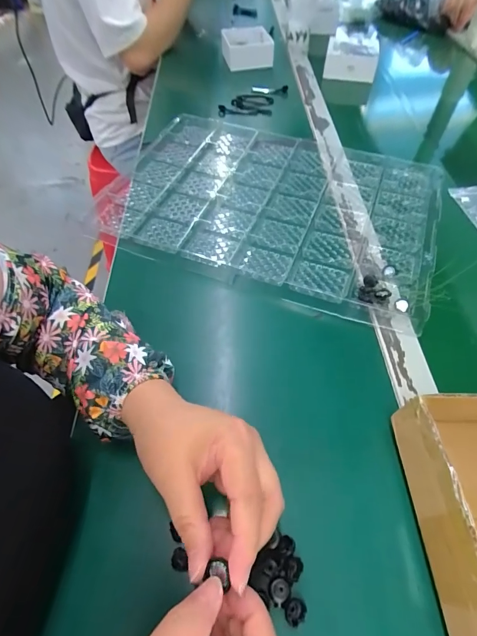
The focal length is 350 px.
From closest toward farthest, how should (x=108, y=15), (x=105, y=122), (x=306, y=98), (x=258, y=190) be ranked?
(x=258, y=190) → (x=306, y=98) → (x=108, y=15) → (x=105, y=122)

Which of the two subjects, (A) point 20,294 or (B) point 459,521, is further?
(A) point 20,294

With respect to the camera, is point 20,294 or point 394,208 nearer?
point 20,294

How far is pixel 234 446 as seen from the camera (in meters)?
0.21

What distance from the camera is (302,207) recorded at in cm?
50.8

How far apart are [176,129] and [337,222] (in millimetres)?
351

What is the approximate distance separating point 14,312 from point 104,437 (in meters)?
0.12

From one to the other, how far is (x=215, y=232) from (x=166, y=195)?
116 millimetres

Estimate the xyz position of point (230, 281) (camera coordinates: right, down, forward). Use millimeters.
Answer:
(-10, -44, 426)

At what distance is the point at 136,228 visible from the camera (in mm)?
479

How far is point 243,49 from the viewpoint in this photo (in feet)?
2.65

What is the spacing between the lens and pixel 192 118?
0.63 metres

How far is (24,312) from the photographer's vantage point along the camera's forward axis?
271mm

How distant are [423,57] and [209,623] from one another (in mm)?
1554

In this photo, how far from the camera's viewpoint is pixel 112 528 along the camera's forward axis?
0.871 feet

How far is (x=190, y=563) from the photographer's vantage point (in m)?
0.18

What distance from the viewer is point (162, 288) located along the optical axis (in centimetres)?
42.6

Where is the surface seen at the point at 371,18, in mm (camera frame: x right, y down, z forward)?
(434, -973, 1143)

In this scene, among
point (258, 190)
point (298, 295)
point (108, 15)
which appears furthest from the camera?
point (108, 15)

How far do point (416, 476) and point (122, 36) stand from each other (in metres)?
1.02

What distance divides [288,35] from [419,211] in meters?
0.74

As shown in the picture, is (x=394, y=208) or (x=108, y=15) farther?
(x=108, y=15)

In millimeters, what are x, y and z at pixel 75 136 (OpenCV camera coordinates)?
(-1096, -1215, 2359)
